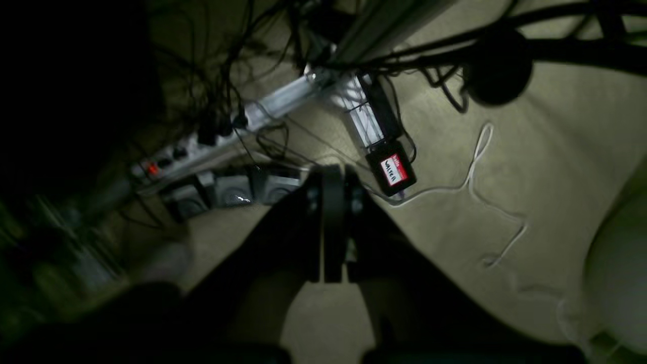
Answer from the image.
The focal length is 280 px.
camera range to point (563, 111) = 37 cm.
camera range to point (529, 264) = 42 cm.
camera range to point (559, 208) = 40 cm.
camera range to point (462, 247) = 40 cm.
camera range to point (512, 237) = 41 cm.
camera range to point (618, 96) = 37 cm.
